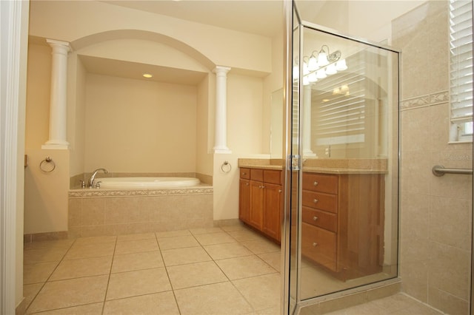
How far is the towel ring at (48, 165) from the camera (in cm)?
271.3
